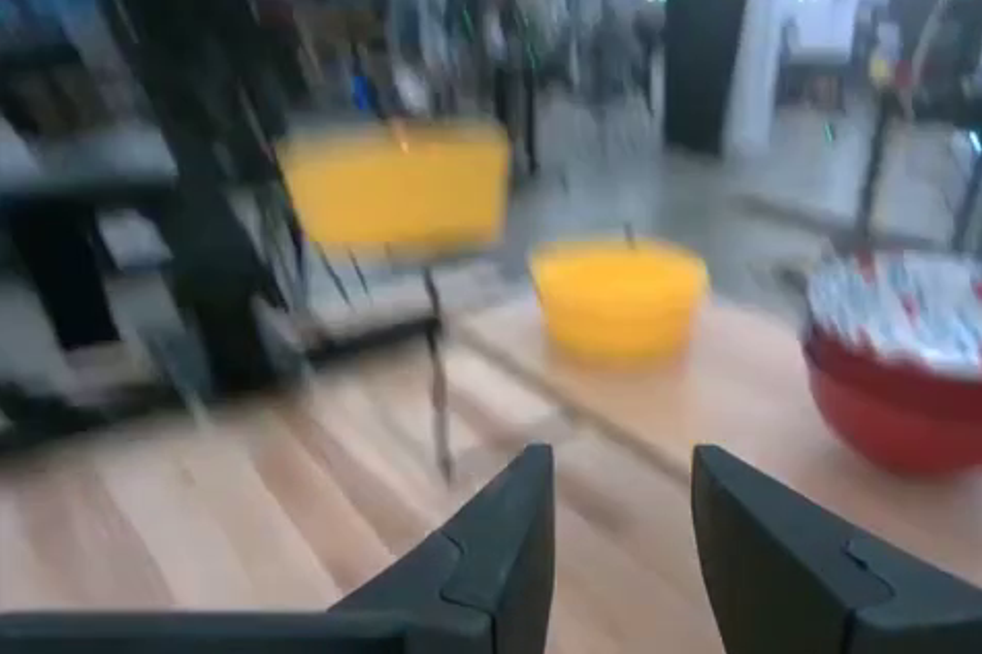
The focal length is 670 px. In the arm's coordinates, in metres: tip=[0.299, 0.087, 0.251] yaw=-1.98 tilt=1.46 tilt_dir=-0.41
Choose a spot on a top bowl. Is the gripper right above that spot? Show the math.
Top bowl: pixel (966, 318)
Spot straight below the gripper: below the picture
Offset right in the picture ≈ 0.202 m
Offset up in the picture ≈ 0.228 m
Picture right, in the arm's axes = (cos(yaw), sin(yaw)) = (cos(-1.98), sin(-1.98)) = (-0.398, -0.917)
Picture up, in the arm's axes = (-sin(yaw), cos(yaw)) = (0.917, -0.398)
Move = offset right × picture right + offset up × picture up = 0.202 × (-0.398, -0.917) + 0.228 × (0.917, -0.398) = (0.129, -0.276) m
Goal = tip + move = (0.299, 0.087) + (0.129, -0.276) = (0.428, -0.189) m
Length of the move = √(0.129² + (-0.276)²) = 0.305 m
Lined up (within 0.02 m)? 0.305 ≥ 0.02, so no
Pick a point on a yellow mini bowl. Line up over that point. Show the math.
Yellow mini bowl: pixel (595, 320)
Spot straight below the gripper: below the picture
Offset right in the picture ≈ 0.015 m
Offset up in the picture ≈ 0.288 m
Picture right, in the arm's axes = (cos(yaw), sin(yaw)) = (cos(-1.98), sin(-1.98)) = (-0.398, -0.917)
Picture up, in the arm's axes = (-sin(yaw), cos(yaw)) = (0.917, -0.398)
Move = offset right × picture right + offset up × picture up = 0.015 × (-0.398, -0.917) + 0.288 × (0.917, -0.398) = (0.258, -0.128) m
Goal = tip + move = (0.299, 0.087) + (0.258, -0.128) = (0.557, -0.041) m
Length of the move = √(0.258² + (-0.128)²) = 0.288 m
Lined up already (within 0.02 m)? 0.288 ≥ 0.02, so no
